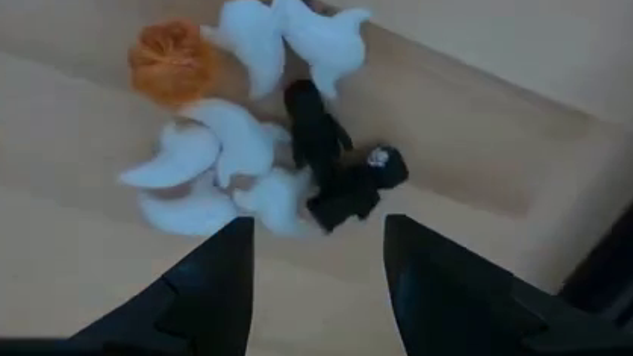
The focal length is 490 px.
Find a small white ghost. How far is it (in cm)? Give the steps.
Position in the image: (324, 38)
Endpoints: (280, 25), (364, 61)
Size in pixels = √((364 - 280)² + (61 - 25)²) = 91 px
Real size ≈ 2.5 cm
Depth = focal length × real size / size in pixels = 490 × 2.5 / 91 = 13.5 cm
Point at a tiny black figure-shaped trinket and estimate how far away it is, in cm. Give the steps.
Position in the image: (349, 197)
Endpoints: (317, 222), (395, 150)
Size in pixels = √((395 - 317)² + (222 - 150)²) = 106 px
Real size ≈ 3.3 cm
Depth = focal length × real size / size in pixels = 490 × 3.3 / 106 = 15.3 cm
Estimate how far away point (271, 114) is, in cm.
14.5
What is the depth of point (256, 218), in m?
0.161
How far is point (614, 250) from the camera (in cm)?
17.8
